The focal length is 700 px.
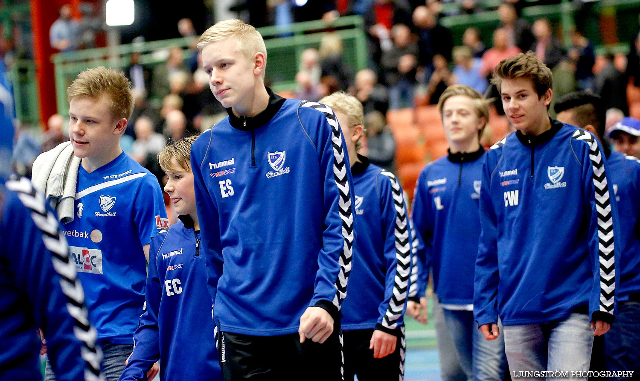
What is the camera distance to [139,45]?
15797 millimetres

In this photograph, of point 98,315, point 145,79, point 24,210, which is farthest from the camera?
point 145,79

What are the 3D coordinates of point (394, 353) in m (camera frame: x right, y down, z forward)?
(0.45, 0.97, 4.16)

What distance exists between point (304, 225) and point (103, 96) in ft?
4.81

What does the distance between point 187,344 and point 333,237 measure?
3.35 feet

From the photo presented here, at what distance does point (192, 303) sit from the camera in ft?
11.0

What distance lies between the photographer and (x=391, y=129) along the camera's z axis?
10555 millimetres

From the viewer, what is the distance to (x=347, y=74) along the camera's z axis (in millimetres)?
12648

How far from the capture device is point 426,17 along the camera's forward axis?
12422 mm

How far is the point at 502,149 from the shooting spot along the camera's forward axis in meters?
3.74

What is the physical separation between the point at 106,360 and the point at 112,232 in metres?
0.63

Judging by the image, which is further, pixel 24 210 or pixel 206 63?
pixel 206 63

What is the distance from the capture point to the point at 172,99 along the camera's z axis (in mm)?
13305

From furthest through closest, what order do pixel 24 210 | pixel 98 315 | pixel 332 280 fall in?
pixel 98 315 > pixel 332 280 > pixel 24 210

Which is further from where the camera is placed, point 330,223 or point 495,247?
point 495,247

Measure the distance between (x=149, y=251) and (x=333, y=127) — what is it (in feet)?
4.12

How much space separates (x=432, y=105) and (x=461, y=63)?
2.72 ft

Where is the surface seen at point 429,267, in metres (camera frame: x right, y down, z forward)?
(0.82, 0.57, 5.19)

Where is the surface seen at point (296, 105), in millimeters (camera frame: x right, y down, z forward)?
(-101, -361, 2971)

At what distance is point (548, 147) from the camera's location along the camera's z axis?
353 cm

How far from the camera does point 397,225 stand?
4250 millimetres

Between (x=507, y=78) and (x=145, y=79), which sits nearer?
(x=507, y=78)

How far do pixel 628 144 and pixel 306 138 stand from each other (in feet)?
10.8
